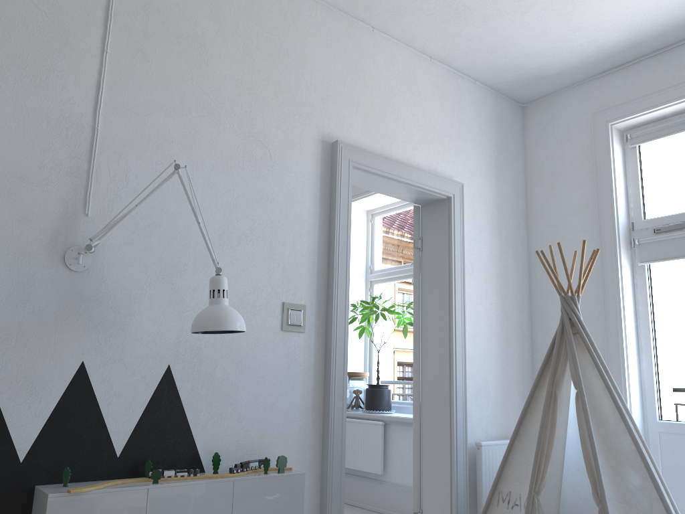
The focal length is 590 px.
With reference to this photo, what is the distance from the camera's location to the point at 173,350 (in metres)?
2.32

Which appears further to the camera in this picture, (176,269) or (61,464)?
(176,269)

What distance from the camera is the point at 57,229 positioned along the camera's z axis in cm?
212

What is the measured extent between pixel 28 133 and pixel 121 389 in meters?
0.97

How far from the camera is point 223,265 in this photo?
2512 mm

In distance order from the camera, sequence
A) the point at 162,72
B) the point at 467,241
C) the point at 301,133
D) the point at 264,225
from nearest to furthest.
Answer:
the point at 162,72 < the point at 264,225 < the point at 301,133 < the point at 467,241

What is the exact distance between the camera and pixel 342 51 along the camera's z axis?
3127 millimetres

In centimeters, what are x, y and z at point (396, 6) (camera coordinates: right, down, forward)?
(28, -134, 311)

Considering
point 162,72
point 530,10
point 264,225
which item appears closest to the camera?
point 162,72

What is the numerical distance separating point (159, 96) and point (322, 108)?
0.85 m

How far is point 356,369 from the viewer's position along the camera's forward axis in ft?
17.9

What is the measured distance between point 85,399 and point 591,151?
3153 mm

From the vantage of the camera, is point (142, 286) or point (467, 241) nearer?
point (142, 286)

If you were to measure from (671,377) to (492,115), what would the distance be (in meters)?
1.91

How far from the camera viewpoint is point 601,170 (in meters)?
3.58

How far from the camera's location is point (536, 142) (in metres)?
4.02

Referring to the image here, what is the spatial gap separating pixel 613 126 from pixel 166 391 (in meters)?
2.98

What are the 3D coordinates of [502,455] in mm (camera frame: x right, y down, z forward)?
(897, 1087, 3333)

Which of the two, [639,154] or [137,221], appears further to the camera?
[639,154]

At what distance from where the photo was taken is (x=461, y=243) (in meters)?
3.45

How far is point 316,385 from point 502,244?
168 centimetres

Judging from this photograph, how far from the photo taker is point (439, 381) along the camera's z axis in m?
3.31

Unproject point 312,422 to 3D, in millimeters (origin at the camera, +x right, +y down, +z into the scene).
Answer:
(-135, 727, 2683)
